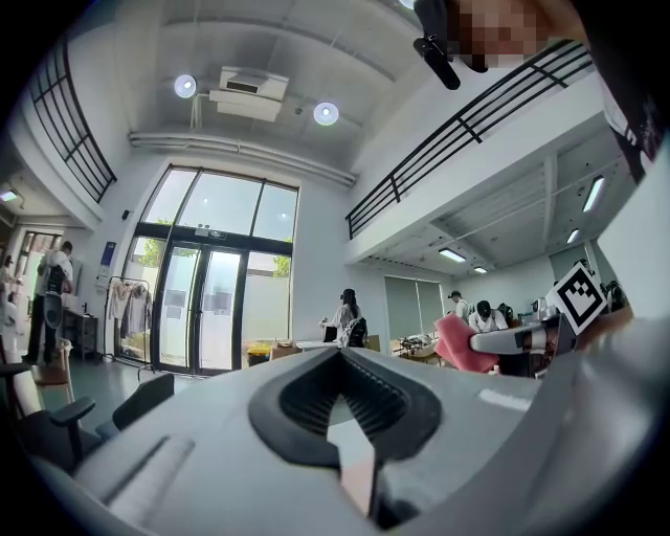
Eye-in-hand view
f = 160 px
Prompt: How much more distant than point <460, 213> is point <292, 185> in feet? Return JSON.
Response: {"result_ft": 5.3}

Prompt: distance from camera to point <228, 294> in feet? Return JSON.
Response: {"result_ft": 8.3}

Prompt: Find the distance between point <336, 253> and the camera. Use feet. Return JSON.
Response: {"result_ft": 11.4}

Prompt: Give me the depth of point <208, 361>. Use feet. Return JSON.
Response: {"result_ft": 6.7}

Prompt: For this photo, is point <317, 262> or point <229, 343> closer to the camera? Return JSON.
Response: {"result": "point <229, 343>"}

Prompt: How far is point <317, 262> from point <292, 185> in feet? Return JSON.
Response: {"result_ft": 7.1}

